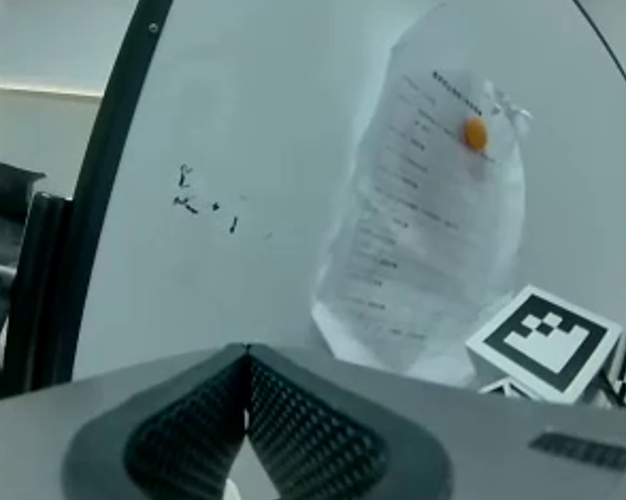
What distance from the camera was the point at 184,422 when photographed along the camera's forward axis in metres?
0.08

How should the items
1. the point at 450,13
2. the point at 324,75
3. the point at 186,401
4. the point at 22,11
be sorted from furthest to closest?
the point at 22,11, the point at 450,13, the point at 324,75, the point at 186,401

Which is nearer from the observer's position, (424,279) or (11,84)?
(424,279)

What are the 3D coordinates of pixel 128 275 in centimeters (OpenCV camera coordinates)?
(-10.0, 1.7, 16.0)

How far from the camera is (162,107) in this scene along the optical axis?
155 mm

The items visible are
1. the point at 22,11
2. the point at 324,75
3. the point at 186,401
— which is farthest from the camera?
the point at 22,11

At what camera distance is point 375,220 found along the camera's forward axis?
235mm

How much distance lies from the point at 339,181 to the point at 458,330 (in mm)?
180

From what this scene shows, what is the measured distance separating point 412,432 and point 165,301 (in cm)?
14.7

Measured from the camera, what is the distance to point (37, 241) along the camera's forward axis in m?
0.13

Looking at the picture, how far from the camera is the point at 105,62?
144.2 cm

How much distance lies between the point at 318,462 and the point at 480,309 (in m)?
0.27

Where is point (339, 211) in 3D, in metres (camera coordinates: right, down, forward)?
(0.018, -0.026, 0.219)

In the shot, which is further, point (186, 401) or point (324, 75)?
point (324, 75)

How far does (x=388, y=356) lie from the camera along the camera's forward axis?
25.7 centimetres

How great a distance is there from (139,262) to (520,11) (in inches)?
20.70

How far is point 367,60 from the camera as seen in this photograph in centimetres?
21.8

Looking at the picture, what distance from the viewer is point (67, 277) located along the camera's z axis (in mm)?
142

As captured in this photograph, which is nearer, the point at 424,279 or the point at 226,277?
the point at 226,277

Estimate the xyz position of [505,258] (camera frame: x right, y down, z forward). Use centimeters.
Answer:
(18.5, 1.3, 30.2)

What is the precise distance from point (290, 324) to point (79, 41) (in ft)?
7.54

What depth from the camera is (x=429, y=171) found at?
25.6 centimetres

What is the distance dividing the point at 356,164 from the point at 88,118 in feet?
6.59
